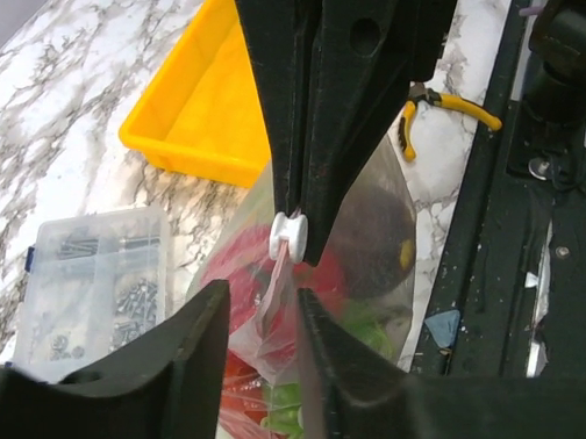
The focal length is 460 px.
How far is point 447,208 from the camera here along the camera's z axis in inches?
18.87

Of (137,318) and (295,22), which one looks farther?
(137,318)

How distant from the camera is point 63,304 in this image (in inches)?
17.76

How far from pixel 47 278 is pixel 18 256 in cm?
8.4

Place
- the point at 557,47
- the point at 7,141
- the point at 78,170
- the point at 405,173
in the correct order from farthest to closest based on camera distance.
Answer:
1. the point at 7,141
2. the point at 78,170
3. the point at 405,173
4. the point at 557,47

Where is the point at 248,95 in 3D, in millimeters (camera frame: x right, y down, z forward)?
(-58, -158, 591)

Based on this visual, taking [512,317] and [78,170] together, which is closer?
[512,317]

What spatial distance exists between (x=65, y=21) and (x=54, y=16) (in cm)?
2.8

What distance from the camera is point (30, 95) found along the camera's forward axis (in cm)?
63.9

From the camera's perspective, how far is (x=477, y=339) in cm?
40.4

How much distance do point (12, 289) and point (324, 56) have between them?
0.482 m

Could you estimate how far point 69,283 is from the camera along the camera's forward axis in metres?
0.460

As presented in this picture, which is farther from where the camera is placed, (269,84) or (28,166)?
(28,166)

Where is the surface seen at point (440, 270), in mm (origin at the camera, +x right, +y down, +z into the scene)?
(144, 50, 447)

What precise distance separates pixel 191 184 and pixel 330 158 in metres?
0.409

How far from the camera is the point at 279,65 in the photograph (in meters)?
0.131

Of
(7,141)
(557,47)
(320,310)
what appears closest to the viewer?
(320,310)

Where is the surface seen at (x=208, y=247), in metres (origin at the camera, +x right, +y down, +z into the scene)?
(-0.089, 0.030, 0.478)

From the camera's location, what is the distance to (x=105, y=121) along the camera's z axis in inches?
23.49

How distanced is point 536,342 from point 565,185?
17.3 cm

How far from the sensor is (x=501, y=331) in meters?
0.406

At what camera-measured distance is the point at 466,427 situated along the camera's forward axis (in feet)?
0.099

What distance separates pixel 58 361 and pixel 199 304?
354 mm
